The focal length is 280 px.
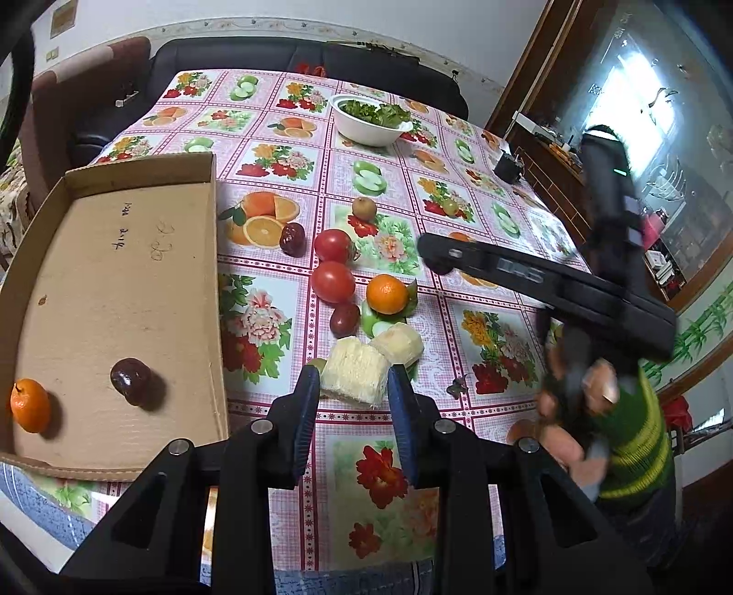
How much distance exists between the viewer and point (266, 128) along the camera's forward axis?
377 mm

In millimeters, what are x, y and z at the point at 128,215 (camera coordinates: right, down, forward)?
(-224, -86, 208)

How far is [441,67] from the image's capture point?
3.961ft

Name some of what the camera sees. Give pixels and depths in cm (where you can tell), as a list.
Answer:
- pale yellow chunk [352,372]: 11.8 cm
- dark red fruit [344,317]: 20.4 cm
- cardboard tray [137,275]: 17.9 cm
- mandarin [30,404]
- brown fruit [363,208]: 28.7 cm

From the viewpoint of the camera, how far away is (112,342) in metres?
0.144

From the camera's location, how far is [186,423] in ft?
0.451

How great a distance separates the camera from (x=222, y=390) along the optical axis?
129mm

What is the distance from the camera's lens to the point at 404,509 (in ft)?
0.459

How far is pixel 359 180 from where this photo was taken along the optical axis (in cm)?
34.8

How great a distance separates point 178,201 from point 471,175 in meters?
0.501

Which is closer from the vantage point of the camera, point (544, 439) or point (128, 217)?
point (544, 439)

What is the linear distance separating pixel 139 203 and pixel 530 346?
1.455 feet

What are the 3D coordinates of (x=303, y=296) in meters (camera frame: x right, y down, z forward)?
(-0.039, -0.003, 0.224)

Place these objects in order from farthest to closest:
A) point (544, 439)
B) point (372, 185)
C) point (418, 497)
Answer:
1. point (372, 185)
2. point (418, 497)
3. point (544, 439)

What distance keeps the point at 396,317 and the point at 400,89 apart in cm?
151.1

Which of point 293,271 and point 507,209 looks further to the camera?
point 507,209

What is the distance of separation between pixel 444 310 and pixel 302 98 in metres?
0.478

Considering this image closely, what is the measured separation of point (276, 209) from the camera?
0.276 meters
